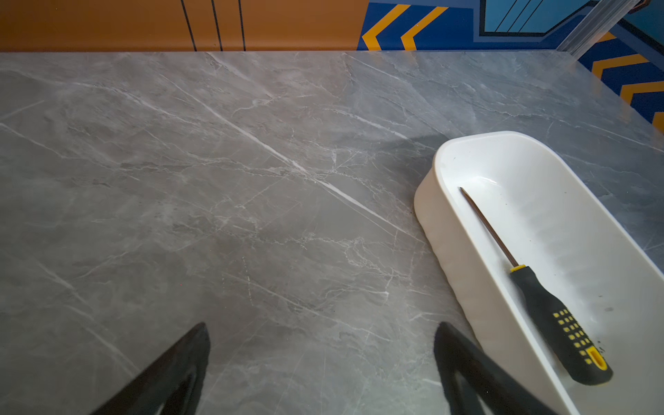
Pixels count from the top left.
For the fingers to line up with the screwdriver at <565, 336>, the hand should shift 0.208 meters right.
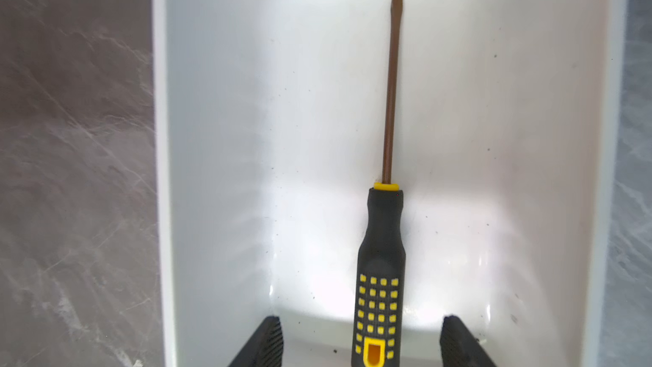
For the fingers to line up with the screwdriver at <380, 259>, the hand should shift 0.008 meters right.
